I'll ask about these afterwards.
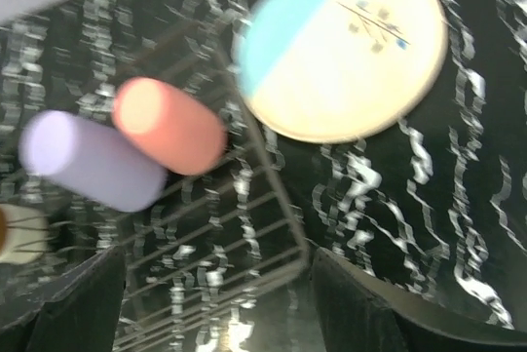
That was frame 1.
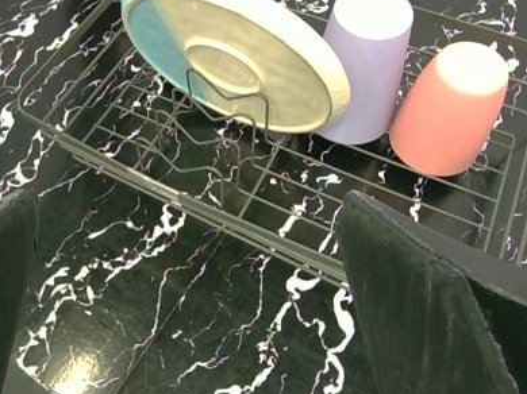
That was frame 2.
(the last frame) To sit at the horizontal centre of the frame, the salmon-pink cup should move left.
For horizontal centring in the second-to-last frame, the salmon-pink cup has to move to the right.
